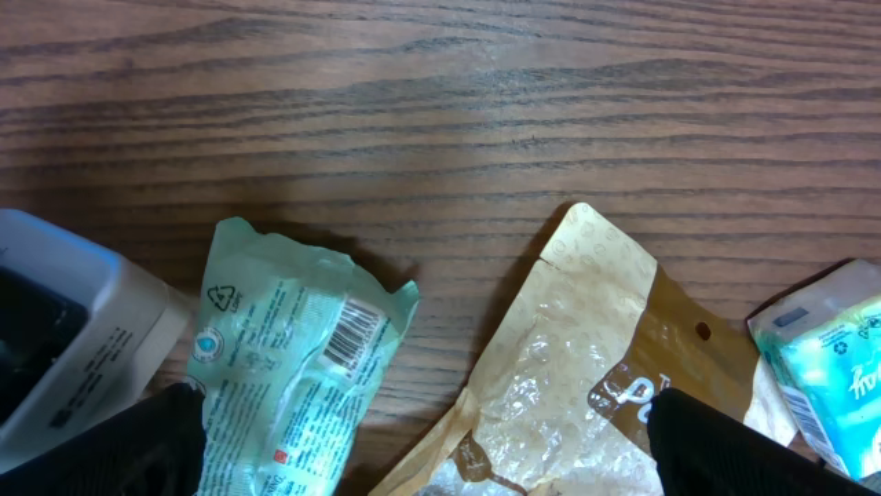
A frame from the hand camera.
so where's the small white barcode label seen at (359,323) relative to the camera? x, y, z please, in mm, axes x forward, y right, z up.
164, -28, -28
